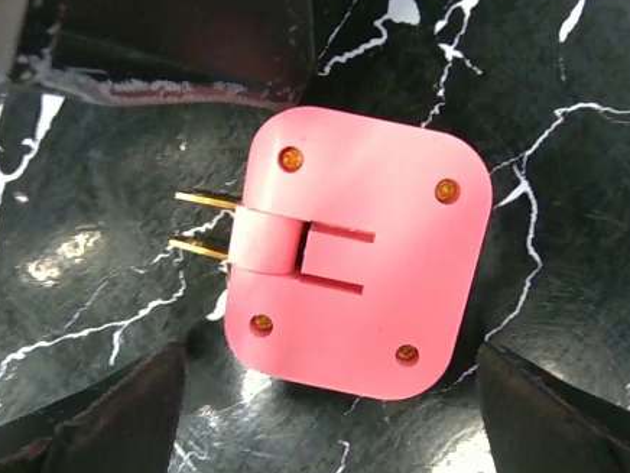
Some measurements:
The distance from the camera to the table at (619, 148) is 5.4 inches.
The camera is separated from the plug at (359, 256) by 5.1 inches.
The estimated depth of the surface at (434, 236) from the camera is 5.0 inches.
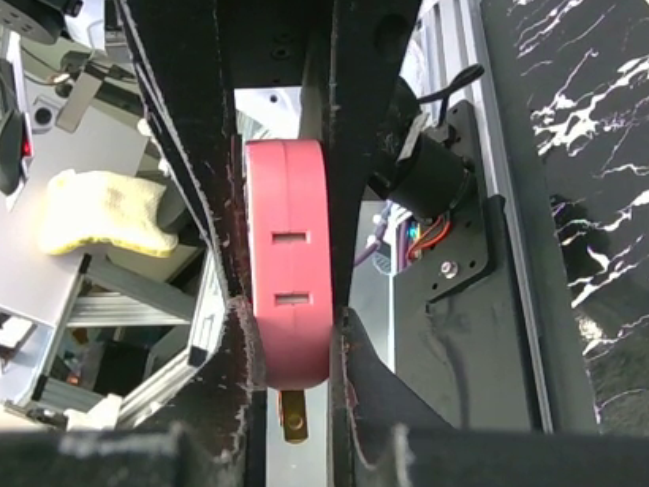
The distance from the camera to the brass prong at (292, 415) is 5.4 inches.
The camera is separated from the surface at (599, 268) by 15.6 inches.
The estimated depth of the surface at (298, 291) from the camera is 5.1 inches.
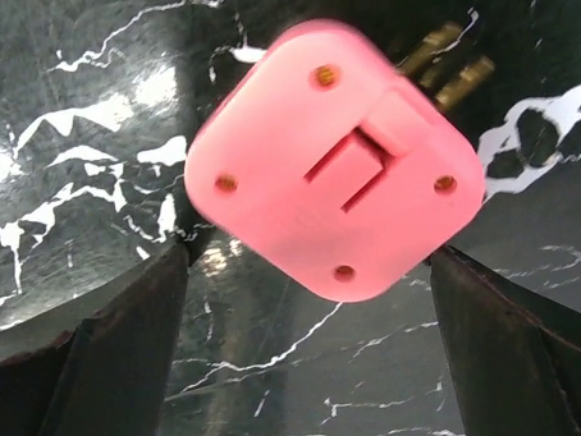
The distance from the camera to the plug at (334, 177) is 4.7 inches.
The camera is separated from the surface at (262, 382) by 7.2 inches.
The estimated depth of the surface at (210, 79) from the camera is 5.0 inches.
